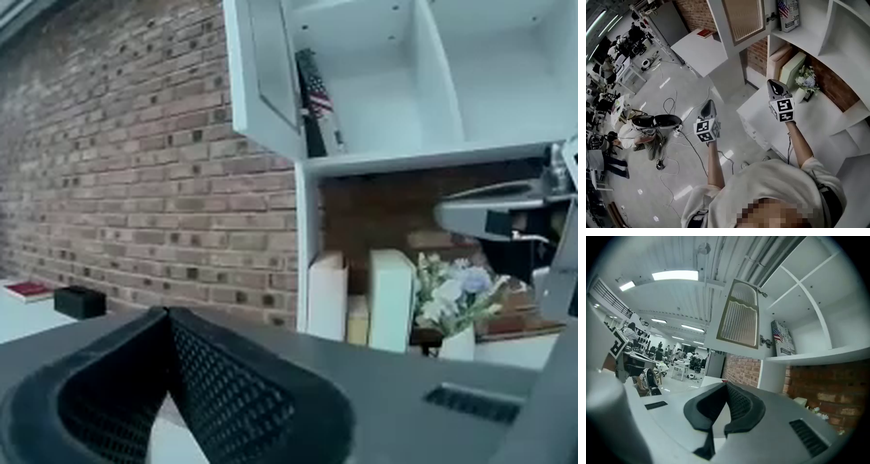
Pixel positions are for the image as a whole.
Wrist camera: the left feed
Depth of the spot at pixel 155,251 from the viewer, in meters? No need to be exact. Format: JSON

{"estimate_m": 0.99}

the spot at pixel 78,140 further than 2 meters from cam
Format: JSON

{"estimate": false}

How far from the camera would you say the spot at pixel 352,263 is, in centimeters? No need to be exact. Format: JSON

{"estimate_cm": 86}

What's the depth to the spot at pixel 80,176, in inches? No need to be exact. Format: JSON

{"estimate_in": 41}

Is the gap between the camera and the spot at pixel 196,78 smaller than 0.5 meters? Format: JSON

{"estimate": false}

